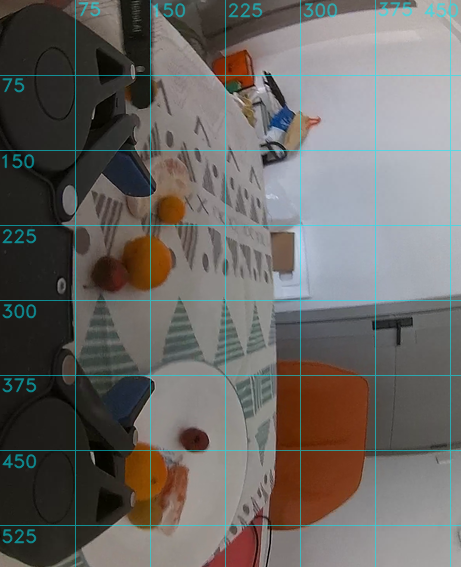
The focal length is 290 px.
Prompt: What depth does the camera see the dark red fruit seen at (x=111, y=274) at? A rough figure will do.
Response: ~171 millimeters.

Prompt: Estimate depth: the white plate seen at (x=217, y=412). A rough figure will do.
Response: ~246 millimeters.

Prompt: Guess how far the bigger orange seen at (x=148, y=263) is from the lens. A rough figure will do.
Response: ~191 millimeters.

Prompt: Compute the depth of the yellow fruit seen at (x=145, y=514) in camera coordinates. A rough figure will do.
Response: ~152 millimeters.

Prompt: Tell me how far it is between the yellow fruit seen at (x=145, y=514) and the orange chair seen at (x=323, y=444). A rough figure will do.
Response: ~616 millimeters.

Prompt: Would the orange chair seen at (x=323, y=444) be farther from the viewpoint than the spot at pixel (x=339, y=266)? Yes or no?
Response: No.

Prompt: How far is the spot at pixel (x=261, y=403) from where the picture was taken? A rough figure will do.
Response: ~389 millimeters.

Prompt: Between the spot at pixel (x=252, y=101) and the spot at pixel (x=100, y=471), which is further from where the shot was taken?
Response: The spot at pixel (x=252, y=101).

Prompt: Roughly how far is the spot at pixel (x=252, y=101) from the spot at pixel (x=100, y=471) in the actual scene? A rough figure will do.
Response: ~2265 millimeters.

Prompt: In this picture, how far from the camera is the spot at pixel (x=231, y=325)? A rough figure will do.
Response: ~332 millimeters.

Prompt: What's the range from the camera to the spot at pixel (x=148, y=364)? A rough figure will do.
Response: ~211 millimeters.

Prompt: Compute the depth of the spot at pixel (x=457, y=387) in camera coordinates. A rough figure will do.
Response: ~1133 millimeters.

